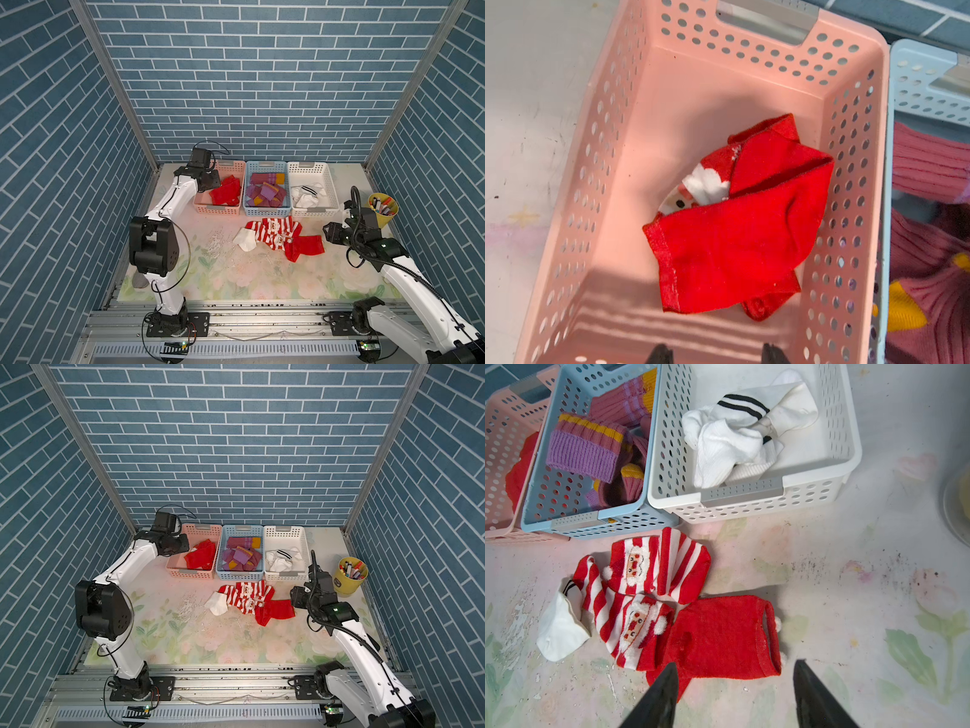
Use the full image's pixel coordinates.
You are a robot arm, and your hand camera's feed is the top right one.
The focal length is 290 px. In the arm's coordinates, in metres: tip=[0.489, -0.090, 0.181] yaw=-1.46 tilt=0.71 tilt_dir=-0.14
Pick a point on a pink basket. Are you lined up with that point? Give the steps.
Pink basket: at (623, 57)
Where the gripper would land if lowered straight down: (683, 290)
Gap right in the picture ~ -0.052 m
Gap up in the picture ~ 0.166 m
Picture right, in the arm's axes = (cos(yaw), sin(yaw)) = (cos(-1.46), sin(-1.46)) = (0.111, -0.994)
Picture up, in the arm's axes = (-sin(yaw), cos(yaw)) = (0.994, 0.111)
Move = gap right * picture right + gap up * picture up = -0.052 * (0.111, -0.994) + 0.166 * (0.994, 0.111) = (0.159, 0.070) m
Goal = tip + move = (0.489, -0.090) + (0.159, 0.070) = (0.648, -0.020) m
Length of the move = sqrt(0.159**2 + 0.070**2) = 0.174 m
Lined up (within 0.02 m)? 0.174 >= 0.02, so no
